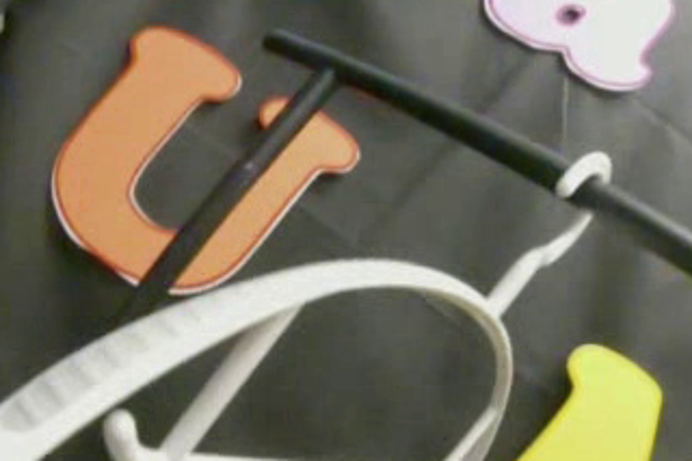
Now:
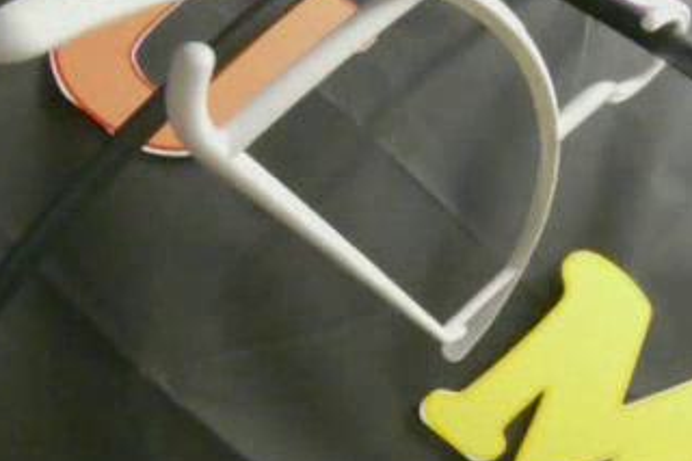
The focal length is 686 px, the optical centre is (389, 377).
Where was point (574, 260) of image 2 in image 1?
[578, 356]
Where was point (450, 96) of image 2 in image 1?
[441, 211]
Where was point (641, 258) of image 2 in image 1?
[646, 343]
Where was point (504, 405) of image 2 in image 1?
out of view
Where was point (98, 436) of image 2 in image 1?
out of view
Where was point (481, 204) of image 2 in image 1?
hidden
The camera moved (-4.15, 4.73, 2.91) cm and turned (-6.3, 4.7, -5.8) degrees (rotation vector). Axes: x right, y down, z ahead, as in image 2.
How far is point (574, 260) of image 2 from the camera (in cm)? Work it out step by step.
Match in image 1: (578, 356)
Lens distortion: too large to triangulate
Depth by eye ≈ 65.7 cm
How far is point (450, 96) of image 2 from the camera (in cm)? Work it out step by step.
Match in image 1: (441, 211)
Lens distortion: too large to triangulate
Depth by eye ≈ 63.5 cm
